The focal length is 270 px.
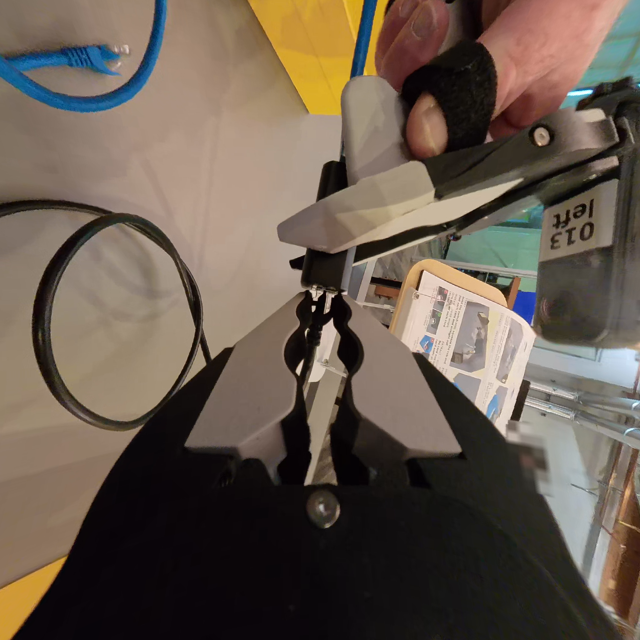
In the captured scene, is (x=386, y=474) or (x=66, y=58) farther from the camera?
(x=66, y=58)

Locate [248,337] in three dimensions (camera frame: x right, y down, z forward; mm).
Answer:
(-26, 6, 98)

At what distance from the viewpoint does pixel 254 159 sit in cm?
31.7

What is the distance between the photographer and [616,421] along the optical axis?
2.88 metres

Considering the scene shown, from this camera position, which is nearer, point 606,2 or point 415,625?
point 415,625

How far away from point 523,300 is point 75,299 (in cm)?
186.6

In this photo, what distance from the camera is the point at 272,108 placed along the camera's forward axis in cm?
32.3

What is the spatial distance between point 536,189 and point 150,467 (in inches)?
6.43

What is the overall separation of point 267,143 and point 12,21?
213mm

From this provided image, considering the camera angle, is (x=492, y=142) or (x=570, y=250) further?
(x=570, y=250)

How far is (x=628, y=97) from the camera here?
0.12 metres

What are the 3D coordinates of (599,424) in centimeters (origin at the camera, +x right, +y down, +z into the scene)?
(300.4, 112.1, 292.4)

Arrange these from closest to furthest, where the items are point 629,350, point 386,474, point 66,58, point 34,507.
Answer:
point 386,474, point 66,58, point 34,507, point 629,350

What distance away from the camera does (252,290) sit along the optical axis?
0.37 meters

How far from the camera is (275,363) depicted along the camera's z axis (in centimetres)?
8.8

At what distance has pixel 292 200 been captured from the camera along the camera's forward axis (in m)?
0.39

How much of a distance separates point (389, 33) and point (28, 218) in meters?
0.23

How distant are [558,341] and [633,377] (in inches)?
172.82

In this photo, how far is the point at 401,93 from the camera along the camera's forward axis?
102mm

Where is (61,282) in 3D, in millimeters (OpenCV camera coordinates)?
(-184, -27, 195)

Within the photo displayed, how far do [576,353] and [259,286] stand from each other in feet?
14.33

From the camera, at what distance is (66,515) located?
23.3cm

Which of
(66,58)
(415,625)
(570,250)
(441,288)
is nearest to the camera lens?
(415,625)
